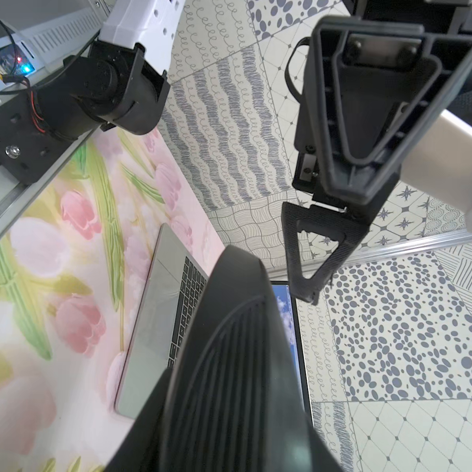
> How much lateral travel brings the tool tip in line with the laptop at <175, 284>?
The lateral offset of the laptop at <175, 284> from the gripper fingertips is 8.6 centimetres left.
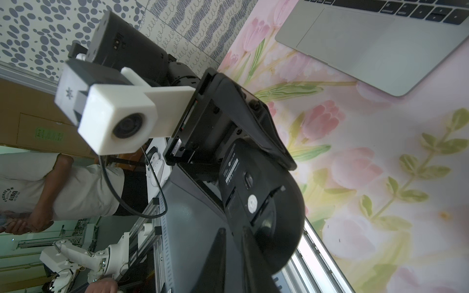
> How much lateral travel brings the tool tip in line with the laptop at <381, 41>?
The lateral offset of the laptop at <381, 41> from the gripper fingertips is 23.0 centimetres right.
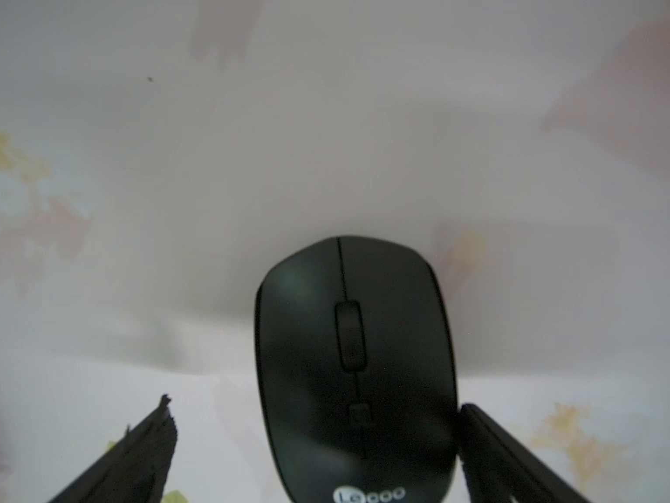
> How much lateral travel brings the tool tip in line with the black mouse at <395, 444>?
The lateral offset of the black mouse at <395, 444> from the gripper fingertips is 2.1 centimetres right.
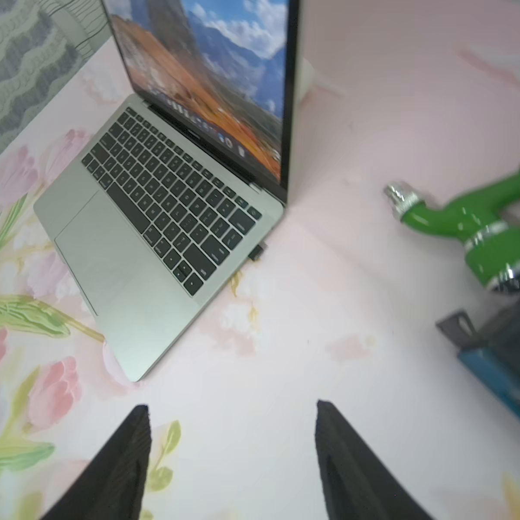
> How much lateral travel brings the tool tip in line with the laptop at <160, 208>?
The lateral offset of the laptop at <160, 208> from the gripper fingertips is 8.2 centimetres left.
